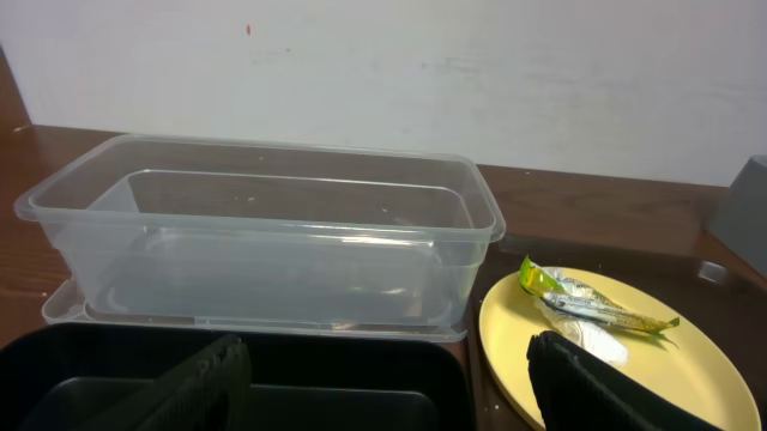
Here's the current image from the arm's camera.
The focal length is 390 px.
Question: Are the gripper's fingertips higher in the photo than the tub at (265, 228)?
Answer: no

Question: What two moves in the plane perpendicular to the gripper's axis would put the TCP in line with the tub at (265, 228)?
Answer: 0.078 m to the left, 0.046 m down

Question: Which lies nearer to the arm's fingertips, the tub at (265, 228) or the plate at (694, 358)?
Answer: the tub

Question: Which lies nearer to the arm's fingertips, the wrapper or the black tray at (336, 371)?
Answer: the black tray

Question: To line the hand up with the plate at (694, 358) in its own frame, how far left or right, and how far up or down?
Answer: 0.236 m to the right, 0.156 m down

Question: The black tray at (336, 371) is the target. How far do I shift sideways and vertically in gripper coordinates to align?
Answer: 0.033 m to the left, 0.134 m down

